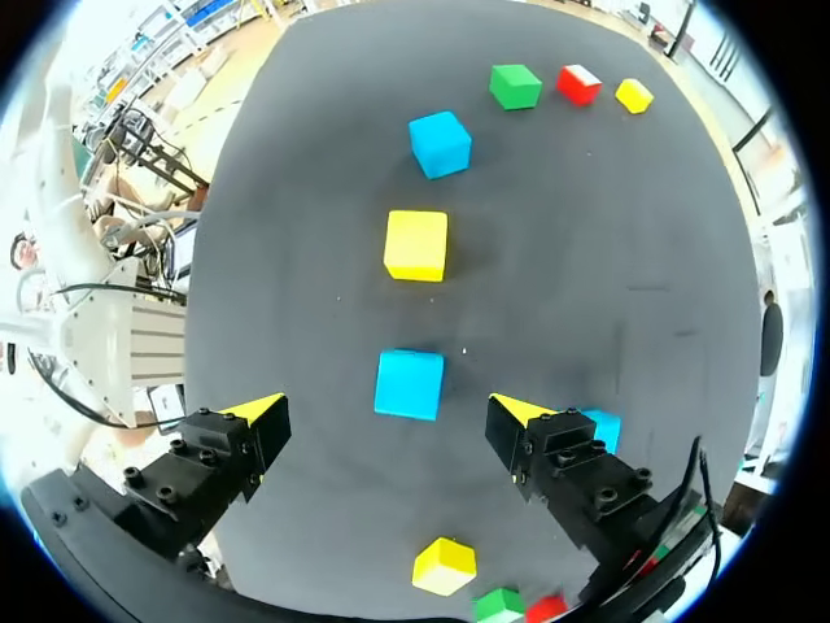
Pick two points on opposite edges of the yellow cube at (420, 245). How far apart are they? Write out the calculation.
Physical span: about 3.0 cm
Endpoints: (385, 243), (446, 247)
Span in pixels = sqrt((446 - 385)^2 + (247 - 243)^2) = 61 px
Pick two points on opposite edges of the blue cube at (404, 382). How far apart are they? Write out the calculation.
Physical span: about 3.1 cm
Endpoints: (376, 379), (442, 388)
Span in pixels = sqrt((442 - 376)^2 + (388 - 379)^2) = 67 px
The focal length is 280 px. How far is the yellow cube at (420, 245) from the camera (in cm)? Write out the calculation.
Depth = focal length * physical span / span in pixels = 280 * 3.0 / 61 = 13.8 cm
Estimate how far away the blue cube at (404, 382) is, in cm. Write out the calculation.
Depth = focal length * physical span / span in pixels = 280 * 3.1 / 67 = 13.0 cm
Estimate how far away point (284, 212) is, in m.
0.183
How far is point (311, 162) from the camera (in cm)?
18.7
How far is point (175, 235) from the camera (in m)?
0.720
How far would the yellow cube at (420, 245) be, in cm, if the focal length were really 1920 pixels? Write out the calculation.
Depth = focal length * physical span / span in pixels = 1920 * 3.0 / 61 = 94.4 cm
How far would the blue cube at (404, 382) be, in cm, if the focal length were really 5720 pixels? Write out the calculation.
Depth = focal length * physical span / span in pixels = 5720 * 3.1 / 67 = 264.7 cm
